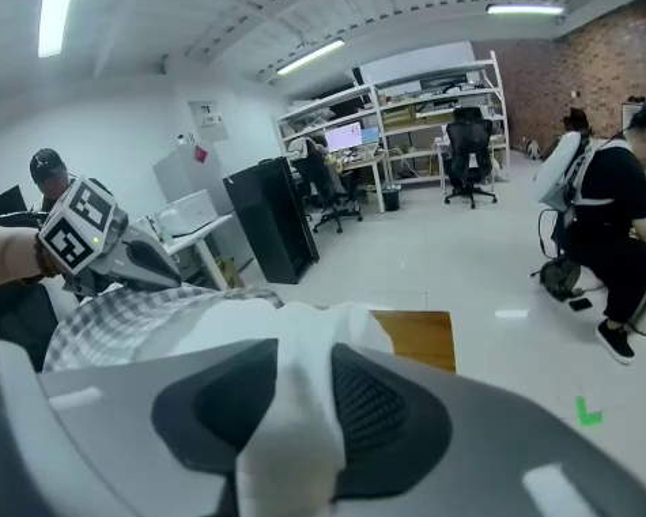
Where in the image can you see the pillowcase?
[135, 319]

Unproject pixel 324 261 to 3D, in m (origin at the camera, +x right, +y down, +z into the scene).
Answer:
(0.013, 0.033, 1.936)

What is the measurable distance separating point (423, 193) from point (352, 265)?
1835 mm

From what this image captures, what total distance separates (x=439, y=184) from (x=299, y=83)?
3277 mm

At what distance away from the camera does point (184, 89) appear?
65.95 inches

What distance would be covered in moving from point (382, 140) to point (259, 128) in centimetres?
201.8

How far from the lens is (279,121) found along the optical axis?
3311 millimetres

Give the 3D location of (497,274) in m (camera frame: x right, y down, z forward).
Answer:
(1.193, 0.125, 1.187)

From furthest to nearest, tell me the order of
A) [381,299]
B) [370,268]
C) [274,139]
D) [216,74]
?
[274,139] > [216,74] > [370,268] > [381,299]

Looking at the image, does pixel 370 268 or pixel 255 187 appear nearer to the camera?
pixel 255 187

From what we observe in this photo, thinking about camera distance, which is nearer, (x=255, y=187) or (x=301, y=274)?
(x=255, y=187)

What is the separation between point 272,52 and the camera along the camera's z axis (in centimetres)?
224.5

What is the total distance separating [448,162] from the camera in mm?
2098

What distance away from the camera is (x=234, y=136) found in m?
2.442

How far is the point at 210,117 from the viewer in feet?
6.702

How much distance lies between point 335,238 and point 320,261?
0.446 m

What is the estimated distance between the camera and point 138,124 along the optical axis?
1389 mm

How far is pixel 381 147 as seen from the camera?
9.449ft
